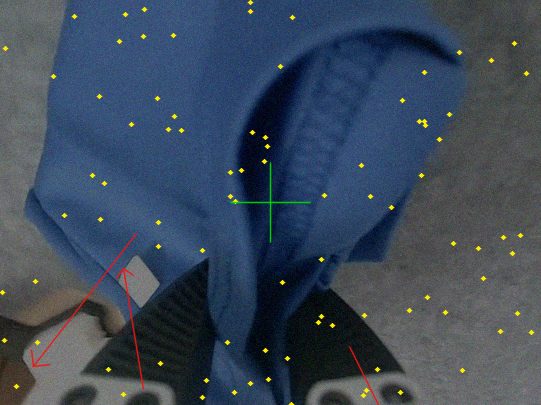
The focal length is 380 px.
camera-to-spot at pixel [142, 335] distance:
9 cm.
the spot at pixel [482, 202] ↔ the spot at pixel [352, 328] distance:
12 cm.
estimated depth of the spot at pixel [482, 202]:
18 cm.
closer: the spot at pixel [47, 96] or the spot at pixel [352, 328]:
The spot at pixel [352, 328].
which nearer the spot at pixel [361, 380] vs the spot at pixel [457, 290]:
The spot at pixel [361, 380].
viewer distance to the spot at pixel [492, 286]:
21 cm.
